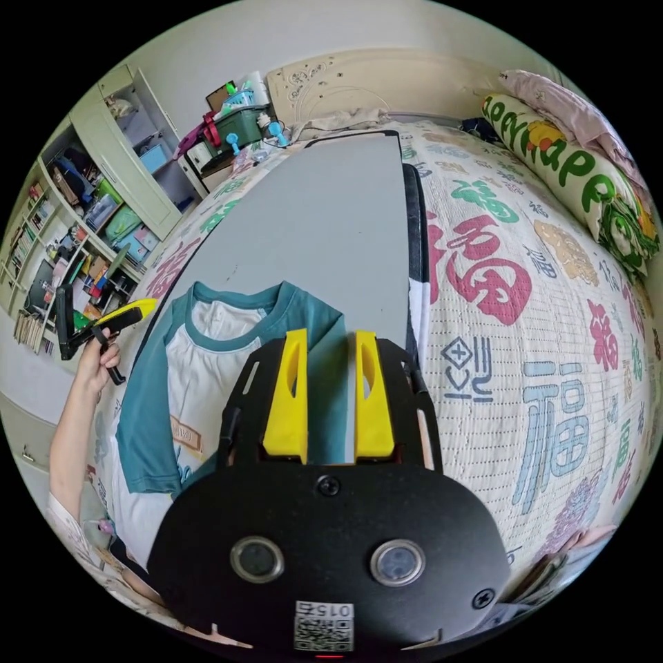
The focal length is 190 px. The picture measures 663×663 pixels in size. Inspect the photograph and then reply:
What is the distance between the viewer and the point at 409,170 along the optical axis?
0.32 meters

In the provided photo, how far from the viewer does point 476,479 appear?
11.8 cm

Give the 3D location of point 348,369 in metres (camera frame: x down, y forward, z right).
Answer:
(0.027, 0.163, 0.013)

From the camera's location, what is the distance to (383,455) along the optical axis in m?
0.06

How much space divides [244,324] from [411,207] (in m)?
0.30

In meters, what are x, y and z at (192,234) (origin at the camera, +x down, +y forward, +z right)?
(-0.321, 0.466, -0.437)

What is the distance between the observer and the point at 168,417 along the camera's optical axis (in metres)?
0.19

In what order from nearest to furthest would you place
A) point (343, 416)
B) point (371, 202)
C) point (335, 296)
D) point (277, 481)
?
point (277, 481) → point (343, 416) → point (335, 296) → point (371, 202)

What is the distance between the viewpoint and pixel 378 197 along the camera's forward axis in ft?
0.91

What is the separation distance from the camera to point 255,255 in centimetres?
27.8

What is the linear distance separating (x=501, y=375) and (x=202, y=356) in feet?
1.11

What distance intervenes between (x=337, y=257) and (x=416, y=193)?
21.5 centimetres

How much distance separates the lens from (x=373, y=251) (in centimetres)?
22.4

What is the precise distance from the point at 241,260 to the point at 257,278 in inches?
2.87

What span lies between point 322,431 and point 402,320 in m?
0.12

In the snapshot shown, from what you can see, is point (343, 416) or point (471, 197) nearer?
point (343, 416)

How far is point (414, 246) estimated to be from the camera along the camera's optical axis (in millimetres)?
217

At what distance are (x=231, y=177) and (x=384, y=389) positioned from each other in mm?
1133

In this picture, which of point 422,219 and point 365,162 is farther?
point 365,162

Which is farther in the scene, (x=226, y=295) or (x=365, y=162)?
(x=365, y=162)

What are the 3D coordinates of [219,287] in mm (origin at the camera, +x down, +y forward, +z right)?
(-78, 270, -177)

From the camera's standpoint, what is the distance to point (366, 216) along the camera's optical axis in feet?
0.85

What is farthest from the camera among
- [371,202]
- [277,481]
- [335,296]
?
[371,202]
